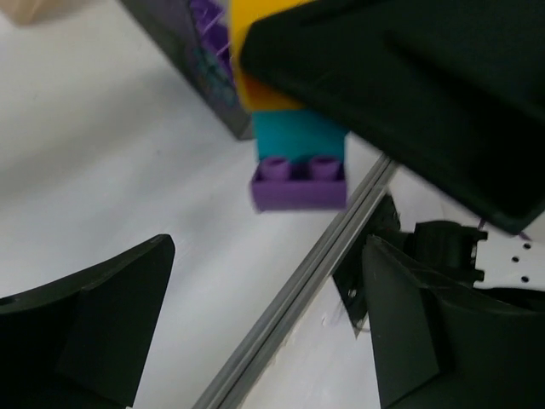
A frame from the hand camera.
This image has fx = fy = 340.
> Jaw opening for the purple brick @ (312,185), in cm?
1.5 centimeters
